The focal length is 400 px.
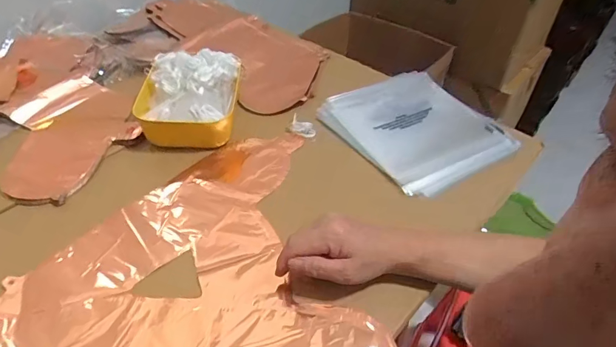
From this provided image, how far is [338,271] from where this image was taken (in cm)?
39.4

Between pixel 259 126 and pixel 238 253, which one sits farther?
pixel 259 126

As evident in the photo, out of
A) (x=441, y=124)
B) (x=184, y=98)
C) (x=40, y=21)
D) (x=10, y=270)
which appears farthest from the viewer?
(x=40, y=21)

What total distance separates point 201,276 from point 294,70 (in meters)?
0.44

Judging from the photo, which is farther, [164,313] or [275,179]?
[275,179]

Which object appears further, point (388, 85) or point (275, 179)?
point (388, 85)

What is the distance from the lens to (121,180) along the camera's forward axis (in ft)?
1.80

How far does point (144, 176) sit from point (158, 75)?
0.512 feet

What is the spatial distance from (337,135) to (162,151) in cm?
25.8

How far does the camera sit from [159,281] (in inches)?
17.07

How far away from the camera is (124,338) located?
15.14 inches

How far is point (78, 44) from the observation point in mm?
751

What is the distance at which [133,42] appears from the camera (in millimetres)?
751

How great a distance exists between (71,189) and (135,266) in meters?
0.16

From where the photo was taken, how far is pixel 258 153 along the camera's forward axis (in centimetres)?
58.6

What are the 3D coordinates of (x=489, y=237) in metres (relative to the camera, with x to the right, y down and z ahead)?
(0.200, 0.071, 0.443)

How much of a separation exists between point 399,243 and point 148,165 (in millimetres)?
365

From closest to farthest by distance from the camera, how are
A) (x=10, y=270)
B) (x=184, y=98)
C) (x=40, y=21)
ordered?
(x=10, y=270) < (x=184, y=98) < (x=40, y=21)

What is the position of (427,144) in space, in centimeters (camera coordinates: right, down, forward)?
(18.0, -4.4, 60.3)

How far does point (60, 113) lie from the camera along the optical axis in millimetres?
628

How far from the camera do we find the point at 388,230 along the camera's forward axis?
0.43m

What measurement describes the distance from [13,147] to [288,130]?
0.39 meters

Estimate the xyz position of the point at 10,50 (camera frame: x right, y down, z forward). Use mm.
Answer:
(-545, -224, 734)
